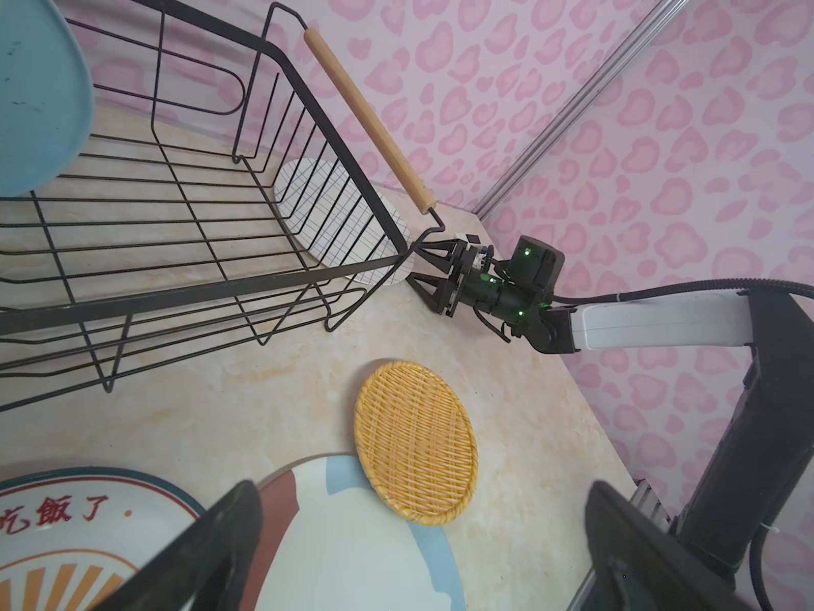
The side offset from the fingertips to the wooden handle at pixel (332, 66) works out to 9 centimetres left.
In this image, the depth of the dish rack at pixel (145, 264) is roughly 34 centimetres.
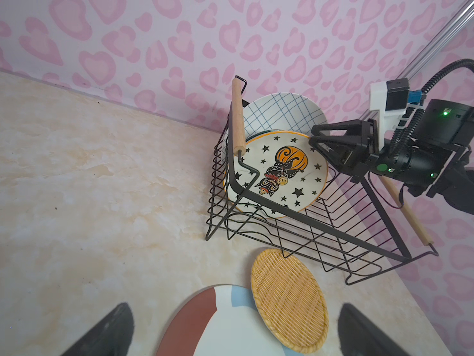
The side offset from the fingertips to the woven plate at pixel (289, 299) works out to 11 centimetres right.
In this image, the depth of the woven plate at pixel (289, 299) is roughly 42 centimetres.
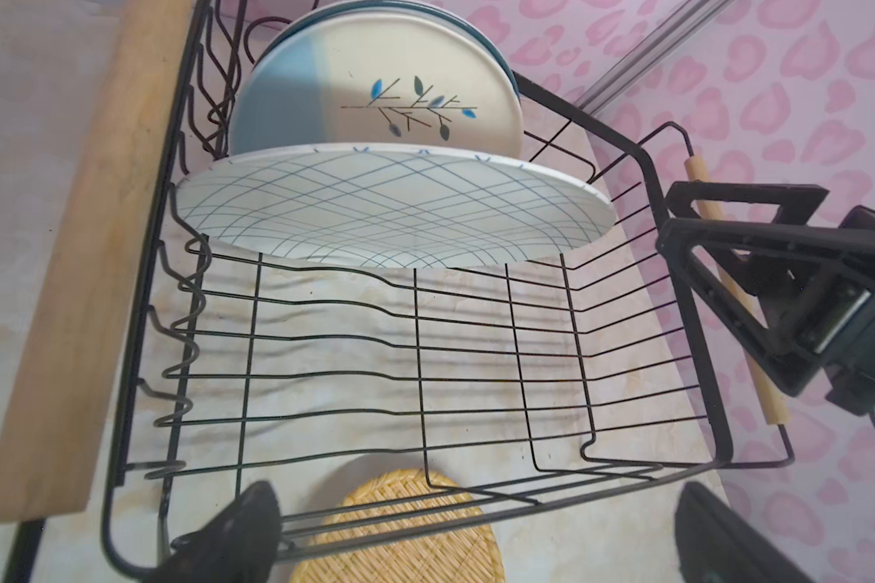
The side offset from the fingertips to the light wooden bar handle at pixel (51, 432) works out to 10 centimetres left.
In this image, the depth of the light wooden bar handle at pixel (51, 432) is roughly 10 centimetres.
